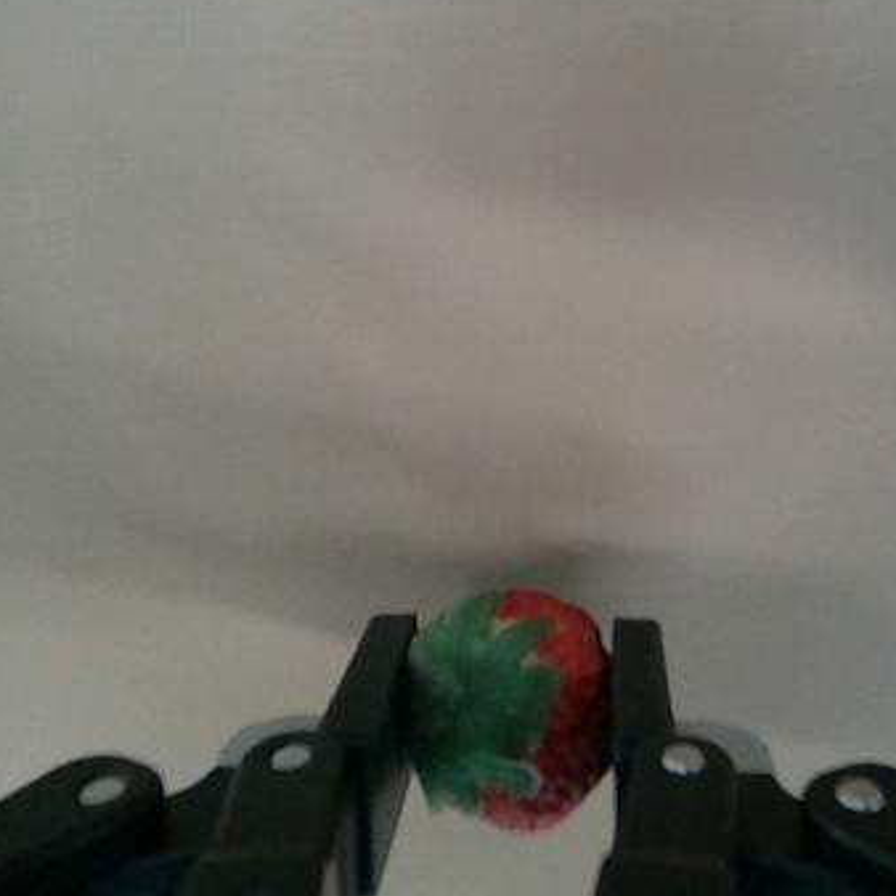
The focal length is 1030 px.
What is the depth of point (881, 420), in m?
0.154
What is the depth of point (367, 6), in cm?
13.8
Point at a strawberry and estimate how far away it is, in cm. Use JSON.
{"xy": [507, 666], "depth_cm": 13.4}
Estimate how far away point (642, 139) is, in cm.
14.1
